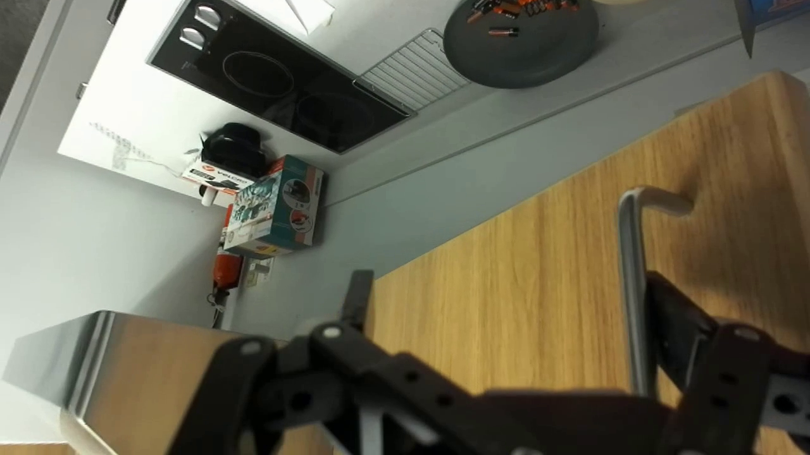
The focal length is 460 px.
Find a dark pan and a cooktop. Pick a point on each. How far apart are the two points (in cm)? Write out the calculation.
Dark pan: at (521, 45), depth ≈ 82.0 cm
Cooktop: at (278, 76), depth ≈ 97.1 cm
Offset across the image ≈ 47.1 cm
Depth offset = 97.1 - 82.0 = 15.1 cm
Distance = sqrt(offset across the image^2 + depth offset^2) = sqrt(47.1^2 + 15.1^2) = 49.5 cm
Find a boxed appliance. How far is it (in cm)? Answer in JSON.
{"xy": [276, 209], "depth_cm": 124.8}
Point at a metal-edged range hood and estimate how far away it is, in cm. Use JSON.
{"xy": [81, 366], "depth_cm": 36.8}
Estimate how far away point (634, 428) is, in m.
0.09
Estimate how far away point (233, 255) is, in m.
1.64
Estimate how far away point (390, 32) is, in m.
0.83
